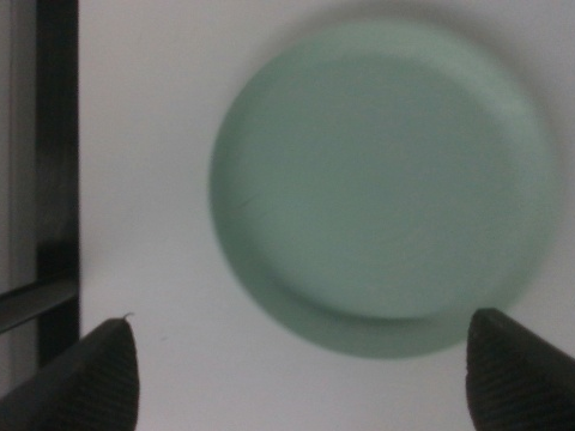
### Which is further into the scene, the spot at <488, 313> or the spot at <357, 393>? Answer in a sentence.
Seen from the camera, of the spot at <488, 313> and the spot at <357, 393> the further one is the spot at <357, 393>.

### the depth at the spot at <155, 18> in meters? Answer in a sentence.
Measured from the camera, the spot at <155, 18> is 0.310 metres away.

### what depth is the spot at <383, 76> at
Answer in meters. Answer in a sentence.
From where the picture was taken, the spot at <383, 76> is about 0.298 metres away.

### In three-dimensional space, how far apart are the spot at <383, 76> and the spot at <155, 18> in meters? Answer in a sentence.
In the real scene, the spot at <383, 76> and the spot at <155, 18> are separated by 0.133 metres, point to point.

